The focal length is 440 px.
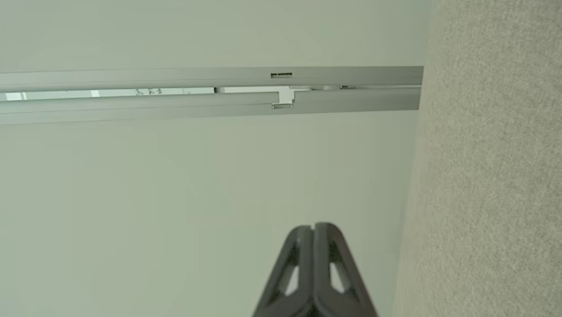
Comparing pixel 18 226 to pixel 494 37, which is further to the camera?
pixel 18 226

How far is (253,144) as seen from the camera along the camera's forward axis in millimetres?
688

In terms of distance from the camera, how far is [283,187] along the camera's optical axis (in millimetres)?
711

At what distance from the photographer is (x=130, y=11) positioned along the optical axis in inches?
24.86

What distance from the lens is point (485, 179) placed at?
0.247 meters

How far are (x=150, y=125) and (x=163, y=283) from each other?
0.913ft

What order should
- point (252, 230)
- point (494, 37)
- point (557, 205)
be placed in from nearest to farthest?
point (557, 205)
point (494, 37)
point (252, 230)

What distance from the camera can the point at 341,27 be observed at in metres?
0.651

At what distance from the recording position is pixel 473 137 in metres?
0.267

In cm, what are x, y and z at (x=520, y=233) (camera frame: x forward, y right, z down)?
(20.8, 11.8, 3.7)

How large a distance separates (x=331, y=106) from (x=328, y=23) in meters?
0.120

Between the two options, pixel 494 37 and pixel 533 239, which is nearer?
pixel 533 239

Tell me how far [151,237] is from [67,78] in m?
0.272

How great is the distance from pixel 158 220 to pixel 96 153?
141mm

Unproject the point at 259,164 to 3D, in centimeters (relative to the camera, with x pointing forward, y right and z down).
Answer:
(69.8, -3.4, 1.0)

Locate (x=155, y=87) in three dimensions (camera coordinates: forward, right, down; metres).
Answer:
(0.670, -0.187, -0.104)

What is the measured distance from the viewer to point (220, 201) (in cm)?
72.7

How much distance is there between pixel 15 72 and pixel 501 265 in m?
0.676

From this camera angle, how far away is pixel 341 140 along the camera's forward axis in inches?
27.29

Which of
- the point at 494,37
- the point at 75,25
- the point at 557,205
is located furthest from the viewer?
the point at 75,25

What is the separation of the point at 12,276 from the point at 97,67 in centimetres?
38.6

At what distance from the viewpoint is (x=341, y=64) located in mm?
668

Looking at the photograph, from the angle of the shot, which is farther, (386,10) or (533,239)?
(386,10)
